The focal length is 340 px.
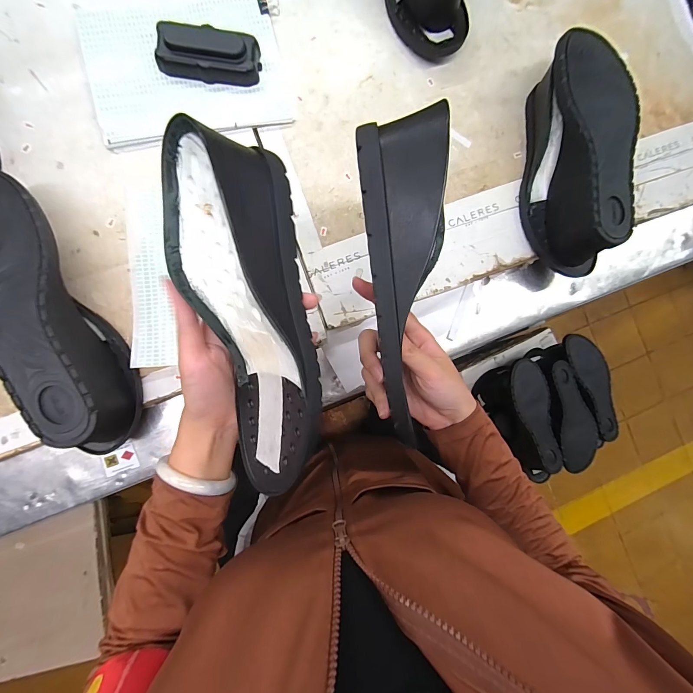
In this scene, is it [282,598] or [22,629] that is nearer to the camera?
[282,598]

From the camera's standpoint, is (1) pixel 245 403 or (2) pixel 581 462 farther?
(2) pixel 581 462

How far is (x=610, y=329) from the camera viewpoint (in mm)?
1319

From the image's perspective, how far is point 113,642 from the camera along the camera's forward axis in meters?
0.288

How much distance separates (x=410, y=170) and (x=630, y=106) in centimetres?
36.3

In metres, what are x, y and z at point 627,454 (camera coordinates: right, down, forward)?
(1.106, 0.424, 1.322)

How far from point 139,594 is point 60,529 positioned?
438 millimetres

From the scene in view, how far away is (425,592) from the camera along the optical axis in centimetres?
20.2

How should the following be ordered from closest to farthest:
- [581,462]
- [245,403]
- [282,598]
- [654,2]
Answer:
[282,598], [245,403], [654,2], [581,462]

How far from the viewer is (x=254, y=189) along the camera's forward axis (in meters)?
0.198

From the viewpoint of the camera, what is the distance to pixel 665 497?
1316mm

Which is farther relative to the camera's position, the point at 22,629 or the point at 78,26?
the point at 22,629

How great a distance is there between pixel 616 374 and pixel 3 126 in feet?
6.015

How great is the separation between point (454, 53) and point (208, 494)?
0.581 meters

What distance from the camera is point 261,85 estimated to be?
1.299 ft

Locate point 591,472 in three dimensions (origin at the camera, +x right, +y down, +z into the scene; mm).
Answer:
(965, 496, 1322)

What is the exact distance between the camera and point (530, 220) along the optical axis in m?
0.425

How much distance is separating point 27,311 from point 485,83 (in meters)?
0.568

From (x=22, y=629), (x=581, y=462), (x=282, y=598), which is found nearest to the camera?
(x=282, y=598)

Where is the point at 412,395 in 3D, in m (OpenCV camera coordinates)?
(0.067, 0.050, 0.341)

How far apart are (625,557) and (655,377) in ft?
2.284

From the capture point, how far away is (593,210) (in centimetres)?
36.7

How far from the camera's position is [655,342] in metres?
1.387
